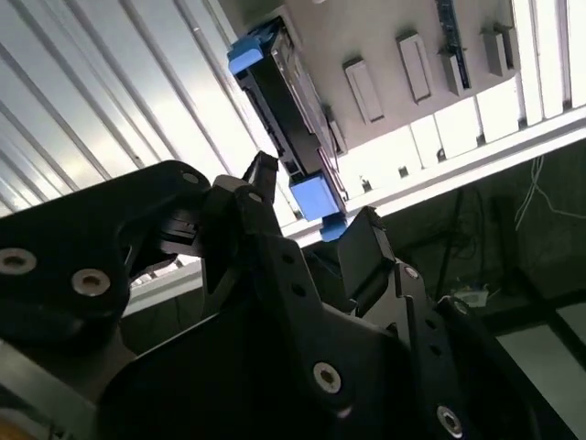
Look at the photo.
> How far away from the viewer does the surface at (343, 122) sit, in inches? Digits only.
13.2
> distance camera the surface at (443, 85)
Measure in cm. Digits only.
31.7
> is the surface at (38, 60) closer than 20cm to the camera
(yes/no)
no
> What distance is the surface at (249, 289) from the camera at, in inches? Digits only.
3.6
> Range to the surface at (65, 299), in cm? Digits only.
6.1
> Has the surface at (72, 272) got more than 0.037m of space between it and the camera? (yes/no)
yes
